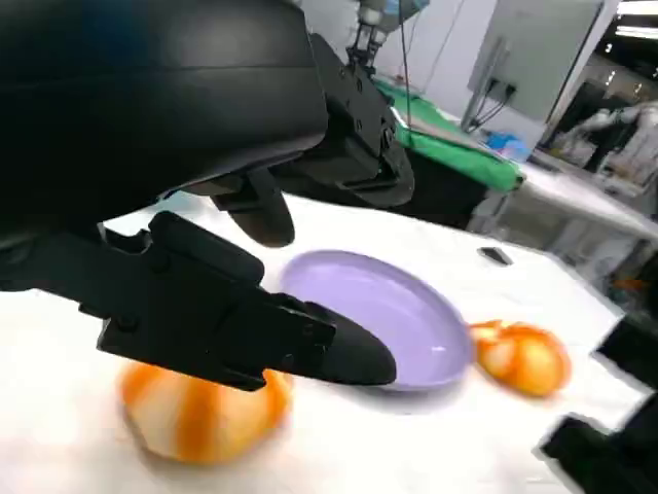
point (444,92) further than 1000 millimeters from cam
yes
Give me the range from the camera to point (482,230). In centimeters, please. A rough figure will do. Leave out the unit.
117
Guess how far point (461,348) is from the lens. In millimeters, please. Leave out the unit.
404
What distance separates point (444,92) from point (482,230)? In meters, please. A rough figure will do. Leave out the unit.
1.26
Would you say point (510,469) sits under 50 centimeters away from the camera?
yes
